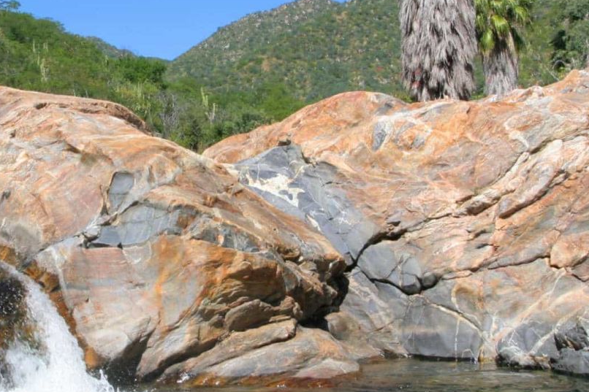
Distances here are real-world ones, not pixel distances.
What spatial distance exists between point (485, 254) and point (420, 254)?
38.8 inches

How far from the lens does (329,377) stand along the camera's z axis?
1290 centimetres

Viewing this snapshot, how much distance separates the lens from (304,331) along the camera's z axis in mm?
13650

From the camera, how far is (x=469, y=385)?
12.9m

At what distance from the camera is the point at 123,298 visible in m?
12.3

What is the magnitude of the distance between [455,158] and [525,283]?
8.27 ft

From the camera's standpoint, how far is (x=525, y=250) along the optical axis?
50.3 feet

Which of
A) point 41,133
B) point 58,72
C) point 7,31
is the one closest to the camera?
point 41,133

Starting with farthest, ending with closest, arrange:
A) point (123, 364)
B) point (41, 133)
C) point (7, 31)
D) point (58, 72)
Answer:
1. point (7, 31)
2. point (58, 72)
3. point (41, 133)
4. point (123, 364)

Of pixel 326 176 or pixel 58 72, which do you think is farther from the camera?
pixel 58 72

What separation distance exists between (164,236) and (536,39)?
37.0m

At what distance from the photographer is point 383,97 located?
19248 mm

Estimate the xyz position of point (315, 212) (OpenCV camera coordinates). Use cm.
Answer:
(32, 27, 1637)

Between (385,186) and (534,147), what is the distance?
2.40 m

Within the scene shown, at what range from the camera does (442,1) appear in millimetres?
22563

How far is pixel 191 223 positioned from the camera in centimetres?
1268

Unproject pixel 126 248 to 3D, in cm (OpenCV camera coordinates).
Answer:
(-216, 67, 1260)

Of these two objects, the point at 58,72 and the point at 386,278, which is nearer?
the point at 386,278

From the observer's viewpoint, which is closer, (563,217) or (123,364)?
(123,364)

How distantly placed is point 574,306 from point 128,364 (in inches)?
250

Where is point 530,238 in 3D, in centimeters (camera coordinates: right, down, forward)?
(351, 63, 1538)

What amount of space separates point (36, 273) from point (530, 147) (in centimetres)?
808

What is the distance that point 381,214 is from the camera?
16195mm
